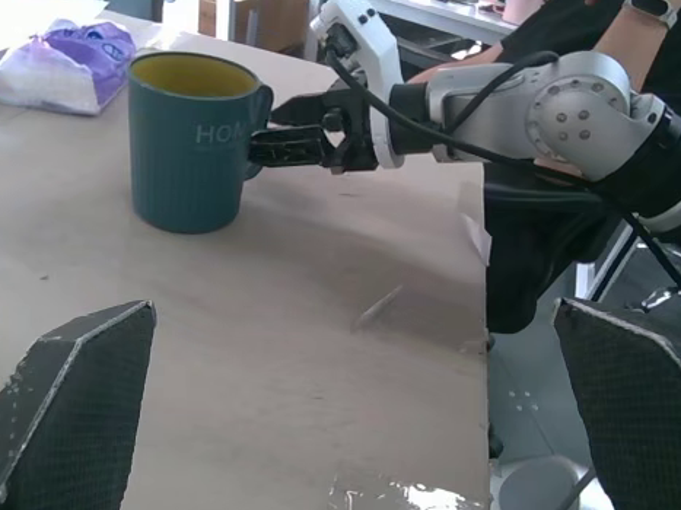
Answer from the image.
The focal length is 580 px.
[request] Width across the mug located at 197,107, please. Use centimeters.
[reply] 7.3 cm
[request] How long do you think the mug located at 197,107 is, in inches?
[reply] 4.7 in
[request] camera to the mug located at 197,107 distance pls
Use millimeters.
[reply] 330 mm
